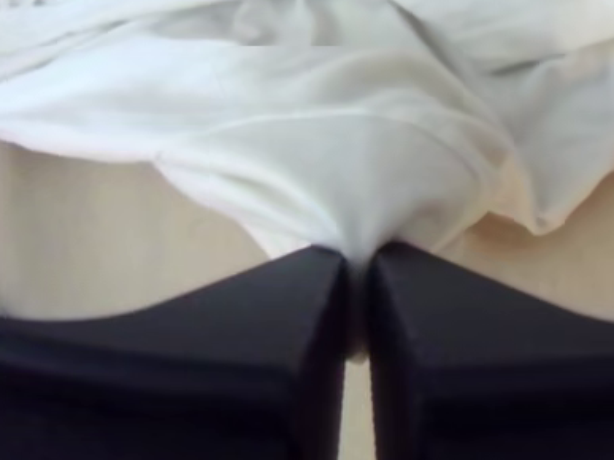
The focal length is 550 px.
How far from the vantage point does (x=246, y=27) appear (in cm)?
27.7

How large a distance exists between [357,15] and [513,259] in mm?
131

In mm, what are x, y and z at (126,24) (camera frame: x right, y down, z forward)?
(-131, -138, 351)

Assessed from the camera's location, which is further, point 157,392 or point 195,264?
point 195,264

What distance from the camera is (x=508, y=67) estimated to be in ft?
0.683

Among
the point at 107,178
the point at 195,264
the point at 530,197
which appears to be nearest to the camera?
the point at 530,197

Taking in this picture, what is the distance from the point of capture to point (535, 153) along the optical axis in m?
0.206

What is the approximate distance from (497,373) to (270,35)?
25.5 cm

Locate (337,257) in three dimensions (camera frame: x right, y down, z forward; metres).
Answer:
(0.005, 0.005, 0.094)

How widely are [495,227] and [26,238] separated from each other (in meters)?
0.466

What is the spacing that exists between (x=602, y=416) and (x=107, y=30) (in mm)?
400

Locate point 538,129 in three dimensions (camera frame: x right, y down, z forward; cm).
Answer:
(9.4, -3.9, 20.5)

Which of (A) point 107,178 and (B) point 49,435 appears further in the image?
(A) point 107,178

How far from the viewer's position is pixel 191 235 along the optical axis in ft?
1.143

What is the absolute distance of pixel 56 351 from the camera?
42mm

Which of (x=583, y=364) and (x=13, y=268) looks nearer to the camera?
(x=583, y=364)

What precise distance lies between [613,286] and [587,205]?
0.037m

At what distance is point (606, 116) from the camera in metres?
0.188

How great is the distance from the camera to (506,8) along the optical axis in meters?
0.197

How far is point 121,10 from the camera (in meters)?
0.350

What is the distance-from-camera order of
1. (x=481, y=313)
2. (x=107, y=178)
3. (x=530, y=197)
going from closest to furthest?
(x=481, y=313)
(x=530, y=197)
(x=107, y=178)

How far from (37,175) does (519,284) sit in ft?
1.442

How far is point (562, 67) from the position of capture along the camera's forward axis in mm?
195
